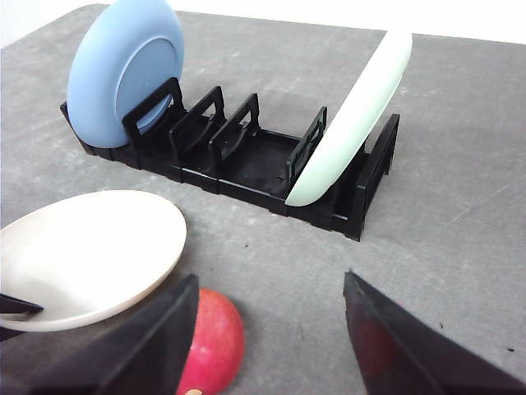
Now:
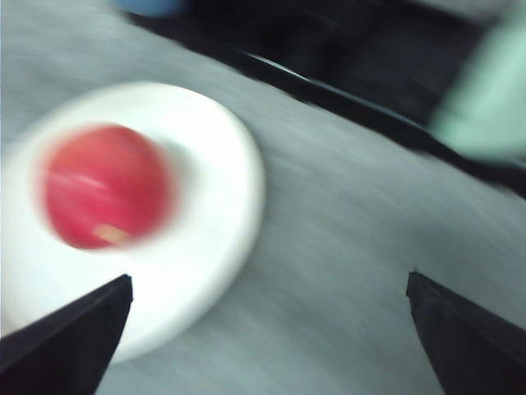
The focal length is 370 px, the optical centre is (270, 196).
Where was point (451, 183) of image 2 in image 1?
[307, 232]
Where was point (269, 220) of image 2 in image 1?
[198, 266]
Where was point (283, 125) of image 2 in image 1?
[206, 209]
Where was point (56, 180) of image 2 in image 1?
moved
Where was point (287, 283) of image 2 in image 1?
hidden
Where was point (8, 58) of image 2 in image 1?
out of view
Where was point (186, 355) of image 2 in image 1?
hidden
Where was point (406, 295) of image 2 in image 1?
on the gripper
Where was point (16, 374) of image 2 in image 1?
on the gripper
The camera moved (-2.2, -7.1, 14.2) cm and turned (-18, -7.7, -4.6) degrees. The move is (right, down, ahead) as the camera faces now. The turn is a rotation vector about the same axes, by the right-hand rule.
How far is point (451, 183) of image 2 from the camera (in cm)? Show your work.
In image 1: (307, 232)
Lens distortion: small
With the camera's turn undone = (307, 232) rotated by (18, 7.7, 4.6) degrees = (361, 119)
Parallax in x = 361 - 451 = -90 px
Pixels from centre = 361 - 270 = 91 px
Depth = (focal length × move right - pixels from centre × move ahead) / parallax = (370 × (-2.2) - 91 × 14.2) / (-90) = (-814 - 1292.2) / (-90) = -2106.2 / (-90) = 23.4 cm
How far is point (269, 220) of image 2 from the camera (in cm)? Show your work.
In image 1: (198, 266)
Lens distortion: small
With the camera's turn undone = (198, 266) rotated by (18, 7.7, 4.6) degrees = (249, 145)
Parallax in y = 145 - 220 = -75 px
Pixels from centre = 145 - 196 = -51 px
Depth = (focal length × move down - pixels from centre × move ahead) / parallax = (370 × (-7.1) - (-51) × 14.2) / (-75) = (-2627 - (-724.2)) / (-75) = -1902.8 / (-75) = 25.4 cm
